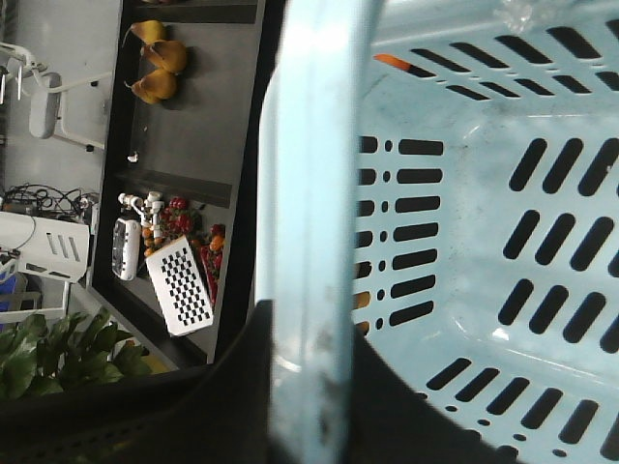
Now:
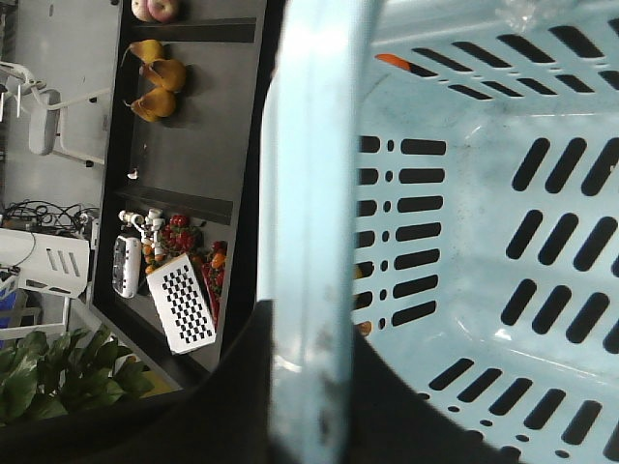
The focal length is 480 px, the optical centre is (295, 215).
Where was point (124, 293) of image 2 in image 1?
[123, 275]
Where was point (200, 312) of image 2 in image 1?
[198, 295]
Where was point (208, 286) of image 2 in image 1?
[206, 269]
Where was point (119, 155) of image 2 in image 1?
[119, 138]
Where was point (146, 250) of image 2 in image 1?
[145, 233]
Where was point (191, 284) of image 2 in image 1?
[189, 267]
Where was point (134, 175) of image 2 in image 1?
[134, 158]
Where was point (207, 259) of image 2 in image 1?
[205, 242]
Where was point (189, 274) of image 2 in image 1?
[187, 256]
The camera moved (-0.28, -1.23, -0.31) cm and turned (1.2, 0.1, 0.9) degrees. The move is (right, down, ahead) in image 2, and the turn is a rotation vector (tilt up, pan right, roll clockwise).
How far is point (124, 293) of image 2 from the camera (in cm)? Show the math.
Match in image 1: (123, 275)
Lens distortion: small
Corrected for the turn = (123, 275) rotated by (-1.2, -0.1, -0.9) degrees = (123, 288)
Shift in y = 288 - 293 = -5 px, too small to triangulate
Estimated depth: about 130.4 cm
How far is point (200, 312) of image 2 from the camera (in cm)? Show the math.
Match in image 1: (198, 295)
Lens distortion: small
Corrected for the turn = (198, 295) rotated by (-1.2, -0.1, -0.9) degrees = (198, 307)
Shift in y = 307 - 312 = -5 px, too small to triangulate
Estimated depth: about 107.4 cm
